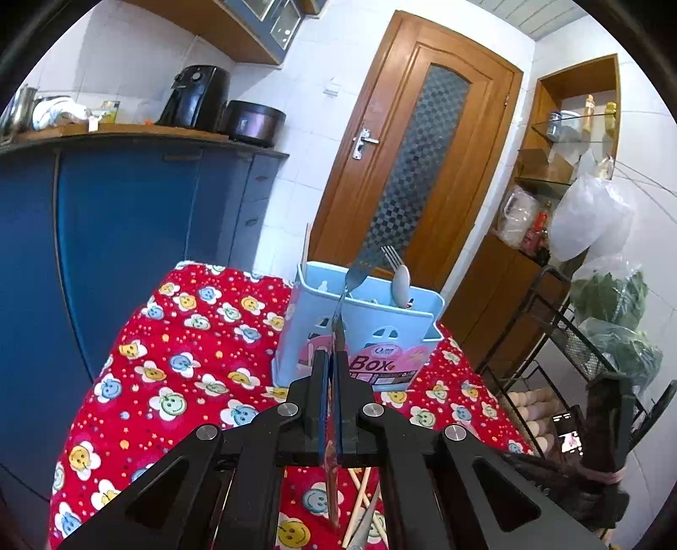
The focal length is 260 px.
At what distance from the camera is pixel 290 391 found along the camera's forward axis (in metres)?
0.092

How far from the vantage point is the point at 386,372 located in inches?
11.85

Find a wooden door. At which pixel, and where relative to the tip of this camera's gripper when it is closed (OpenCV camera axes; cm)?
[419, 161], offset (46.9, -73.4, 111.5)

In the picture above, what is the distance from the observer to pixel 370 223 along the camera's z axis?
1.415 m

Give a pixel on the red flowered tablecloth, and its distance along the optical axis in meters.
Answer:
(182, 372), 0.255 meters

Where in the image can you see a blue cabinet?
(106, 237)

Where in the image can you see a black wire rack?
[550, 360]

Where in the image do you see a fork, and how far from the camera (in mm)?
[392,256], 322 mm

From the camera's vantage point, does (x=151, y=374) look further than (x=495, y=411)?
No

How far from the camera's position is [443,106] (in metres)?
1.085

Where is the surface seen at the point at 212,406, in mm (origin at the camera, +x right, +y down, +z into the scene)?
(-118, 114, 219)

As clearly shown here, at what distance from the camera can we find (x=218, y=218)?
900mm

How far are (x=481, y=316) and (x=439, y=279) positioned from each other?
0.475 m

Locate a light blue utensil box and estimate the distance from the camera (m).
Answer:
[360,339], 0.261 m

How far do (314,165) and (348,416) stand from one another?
1.449 metres

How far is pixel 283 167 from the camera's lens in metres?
1.342

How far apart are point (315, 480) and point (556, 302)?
2.859 feet

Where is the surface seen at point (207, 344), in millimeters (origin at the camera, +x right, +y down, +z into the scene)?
(-161, 69, 303)

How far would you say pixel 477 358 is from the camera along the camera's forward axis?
1.013m

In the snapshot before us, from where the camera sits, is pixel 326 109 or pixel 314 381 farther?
pixel 326 109

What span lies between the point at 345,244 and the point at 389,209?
32.1cm

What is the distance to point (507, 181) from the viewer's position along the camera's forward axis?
1129 millimetres
